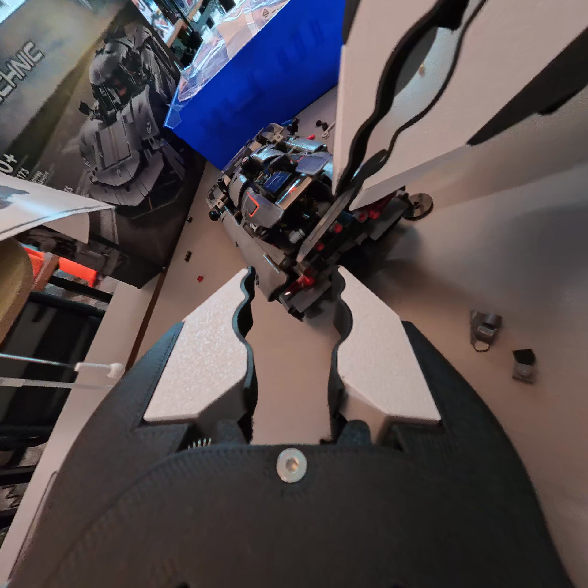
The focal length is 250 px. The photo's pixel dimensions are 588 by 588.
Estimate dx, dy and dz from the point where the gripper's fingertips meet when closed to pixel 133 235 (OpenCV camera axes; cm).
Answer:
(-24.1, -7.1, 21.8)

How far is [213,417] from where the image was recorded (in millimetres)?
64

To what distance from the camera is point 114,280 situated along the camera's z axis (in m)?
2.44

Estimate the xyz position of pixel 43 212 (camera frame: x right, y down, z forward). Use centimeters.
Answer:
(-19.0, -6.2, 18.8)

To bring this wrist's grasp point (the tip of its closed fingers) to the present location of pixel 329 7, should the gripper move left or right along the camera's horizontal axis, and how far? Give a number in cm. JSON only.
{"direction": "right", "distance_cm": 3.9}

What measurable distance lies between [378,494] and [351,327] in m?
0.05

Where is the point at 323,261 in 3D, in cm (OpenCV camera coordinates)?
(2.0, -2.2, 16.5)

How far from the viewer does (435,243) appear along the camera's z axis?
0.598 feet

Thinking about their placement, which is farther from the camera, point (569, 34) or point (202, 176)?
point (202, 176)

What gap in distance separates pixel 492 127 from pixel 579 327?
0.12m

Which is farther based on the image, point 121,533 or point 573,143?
point 573,143

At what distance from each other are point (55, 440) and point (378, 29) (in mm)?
583

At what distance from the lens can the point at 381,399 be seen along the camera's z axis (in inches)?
2.57

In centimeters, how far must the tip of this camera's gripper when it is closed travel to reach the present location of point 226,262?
19.0

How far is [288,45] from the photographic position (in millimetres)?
299

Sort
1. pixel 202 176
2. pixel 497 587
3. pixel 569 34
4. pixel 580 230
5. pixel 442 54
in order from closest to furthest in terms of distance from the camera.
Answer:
pixel 497 587 → pixel 569 34 → pixel 580 230 → pixel 442 54 → pixel 202 176

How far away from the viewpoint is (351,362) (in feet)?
0.25

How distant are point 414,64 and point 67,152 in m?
0.40

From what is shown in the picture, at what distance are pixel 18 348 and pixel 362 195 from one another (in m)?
1.28

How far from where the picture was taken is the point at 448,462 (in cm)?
5.3

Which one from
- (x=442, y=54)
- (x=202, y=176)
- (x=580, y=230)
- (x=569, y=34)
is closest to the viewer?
(x=569, y=34)

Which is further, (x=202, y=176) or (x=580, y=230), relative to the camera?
(x=202, y=176)

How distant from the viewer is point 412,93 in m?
0.26

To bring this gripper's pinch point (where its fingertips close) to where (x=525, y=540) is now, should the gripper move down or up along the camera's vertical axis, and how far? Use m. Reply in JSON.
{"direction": "down", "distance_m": 0.059}

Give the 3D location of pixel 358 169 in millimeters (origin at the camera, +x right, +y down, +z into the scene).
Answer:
(34, -66, 130)

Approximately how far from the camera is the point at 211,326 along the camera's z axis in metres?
0.09

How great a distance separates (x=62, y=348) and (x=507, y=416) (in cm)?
132.6
